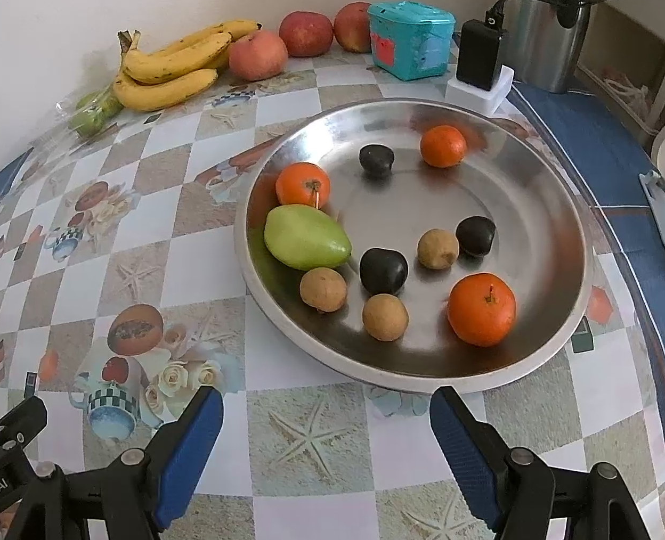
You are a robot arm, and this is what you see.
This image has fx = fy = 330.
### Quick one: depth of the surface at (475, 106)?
about 27.1 centimeters

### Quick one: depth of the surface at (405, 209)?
about 22.7 centimeters

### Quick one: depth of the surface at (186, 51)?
about 31.5 centimeters

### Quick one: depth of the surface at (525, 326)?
about 16.7 centimeters

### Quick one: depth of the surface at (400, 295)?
about 19.3 centimeters

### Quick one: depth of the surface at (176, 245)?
about 23.2 centimeters

